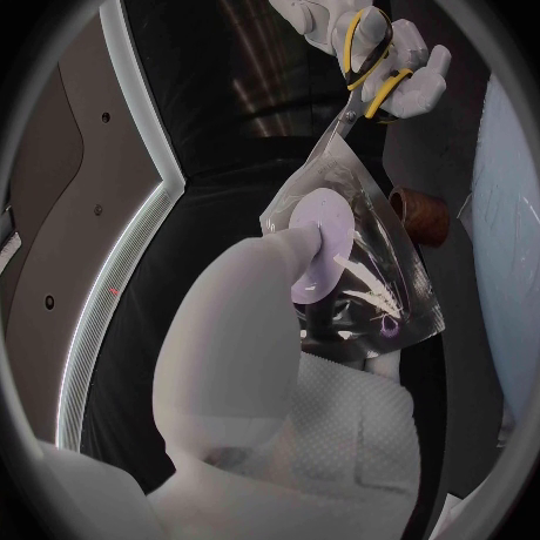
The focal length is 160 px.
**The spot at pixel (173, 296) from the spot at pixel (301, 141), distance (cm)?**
113.3

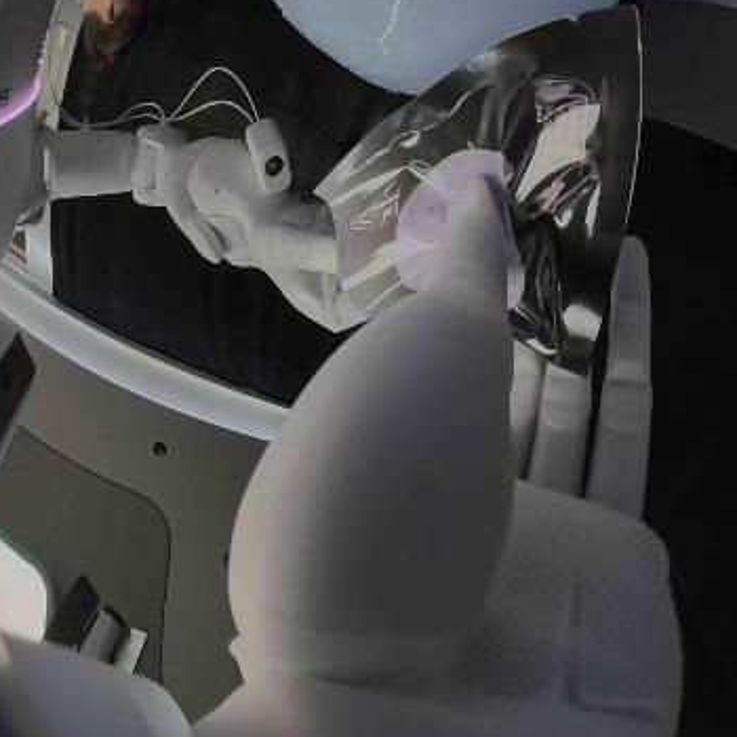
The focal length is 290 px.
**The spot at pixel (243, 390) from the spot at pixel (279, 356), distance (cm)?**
33.3

